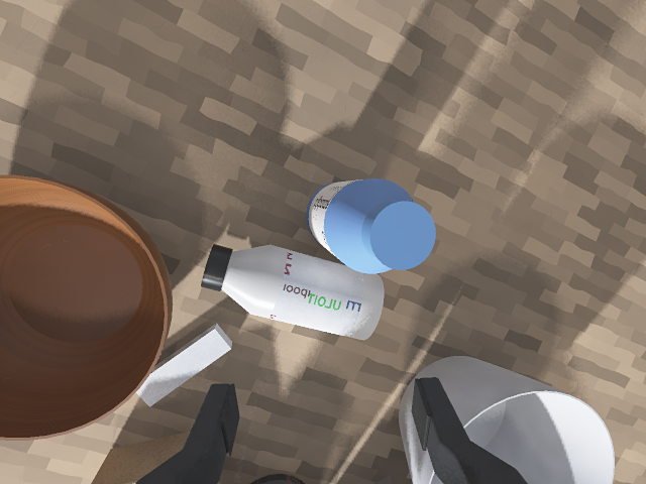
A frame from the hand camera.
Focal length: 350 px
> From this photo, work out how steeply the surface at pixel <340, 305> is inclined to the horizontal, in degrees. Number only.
5
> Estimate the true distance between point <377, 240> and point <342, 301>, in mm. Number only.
92
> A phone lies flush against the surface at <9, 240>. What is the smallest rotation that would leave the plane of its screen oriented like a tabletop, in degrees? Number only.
41
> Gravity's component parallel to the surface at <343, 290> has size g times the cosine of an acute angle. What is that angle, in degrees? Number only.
63
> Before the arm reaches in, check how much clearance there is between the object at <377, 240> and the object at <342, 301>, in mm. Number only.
7
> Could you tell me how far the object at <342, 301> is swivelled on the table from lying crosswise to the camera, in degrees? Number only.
17
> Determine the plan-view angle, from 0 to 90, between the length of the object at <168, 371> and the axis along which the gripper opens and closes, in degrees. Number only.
32
